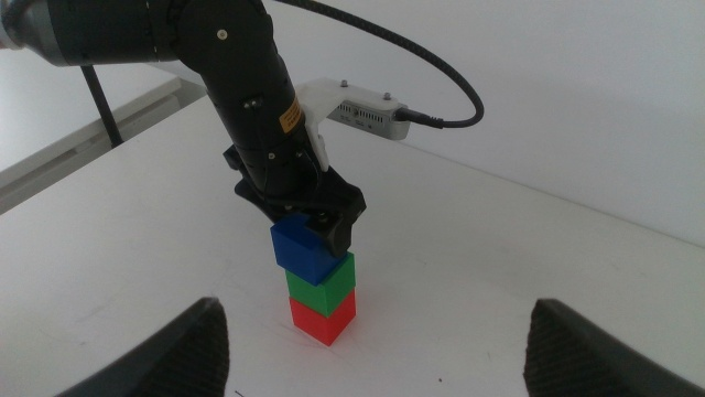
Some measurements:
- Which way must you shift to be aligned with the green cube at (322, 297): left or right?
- Left.
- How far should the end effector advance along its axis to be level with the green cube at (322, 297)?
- 0.316 m.
